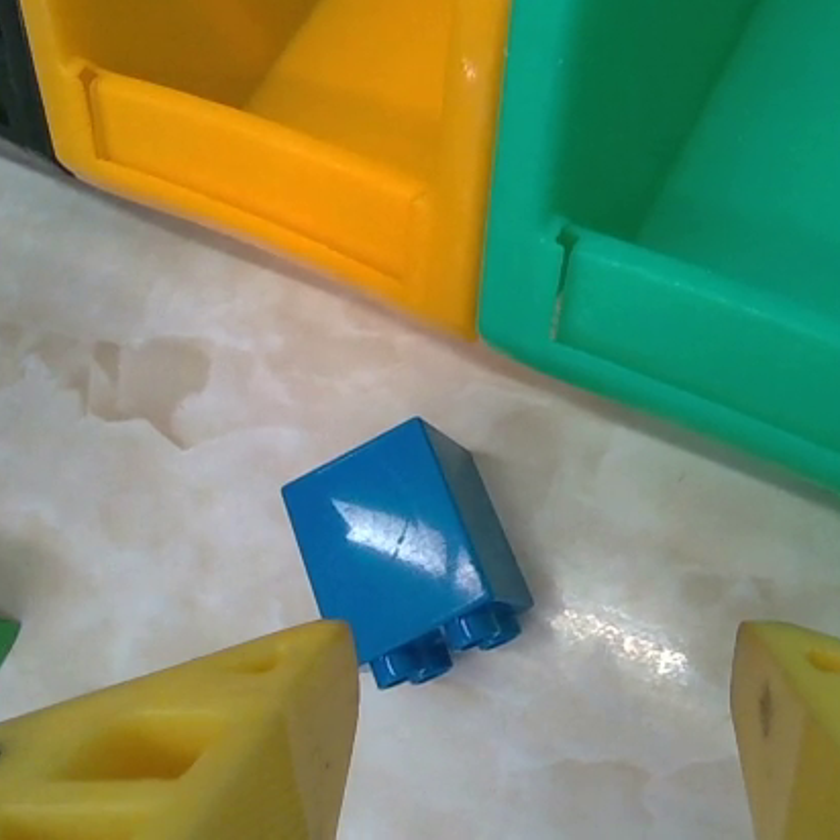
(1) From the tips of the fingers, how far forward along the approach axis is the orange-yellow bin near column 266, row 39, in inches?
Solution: 7 in
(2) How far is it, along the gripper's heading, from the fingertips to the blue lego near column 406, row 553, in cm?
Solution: 5 cm
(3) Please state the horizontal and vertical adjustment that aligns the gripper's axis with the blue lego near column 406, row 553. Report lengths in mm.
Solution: Left by 25 mm and down by 24 mm
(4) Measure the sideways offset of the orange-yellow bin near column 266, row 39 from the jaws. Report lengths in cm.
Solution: Left by 8 cm
